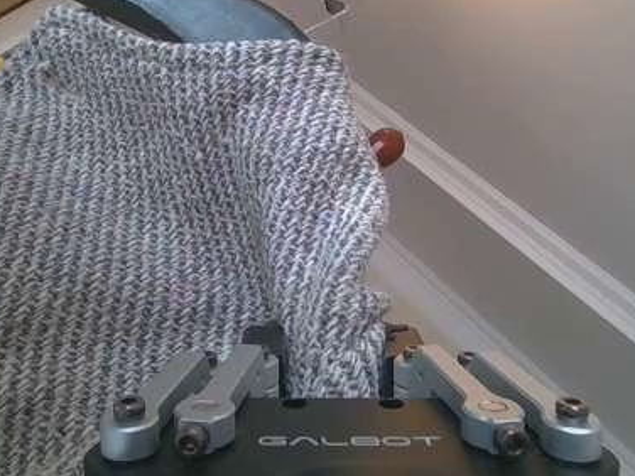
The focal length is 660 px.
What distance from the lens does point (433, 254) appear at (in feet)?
12.730

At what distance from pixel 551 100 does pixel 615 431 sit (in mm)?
1796

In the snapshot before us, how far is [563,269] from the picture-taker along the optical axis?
293.1 centimetres

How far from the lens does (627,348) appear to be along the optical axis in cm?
284.8

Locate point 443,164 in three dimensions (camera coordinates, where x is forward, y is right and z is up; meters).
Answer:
(3.286, 0.621, 0.366)

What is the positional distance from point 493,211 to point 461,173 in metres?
0.257

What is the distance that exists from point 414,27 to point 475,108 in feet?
1.439

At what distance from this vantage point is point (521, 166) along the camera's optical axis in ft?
9.336

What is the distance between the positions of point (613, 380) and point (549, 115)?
4.424 ft

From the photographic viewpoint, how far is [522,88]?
2.508m

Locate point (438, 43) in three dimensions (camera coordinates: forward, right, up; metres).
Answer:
(2.752, 0.508, 0.822)

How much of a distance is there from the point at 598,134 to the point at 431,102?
92.3cm

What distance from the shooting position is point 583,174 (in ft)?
8.361

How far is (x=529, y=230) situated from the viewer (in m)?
3.036

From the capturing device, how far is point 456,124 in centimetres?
304.8

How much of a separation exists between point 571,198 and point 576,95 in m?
0.530

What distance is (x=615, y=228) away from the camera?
2.610 m

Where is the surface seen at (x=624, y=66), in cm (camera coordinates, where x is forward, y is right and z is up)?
(205.8, 95.8, 53.7)
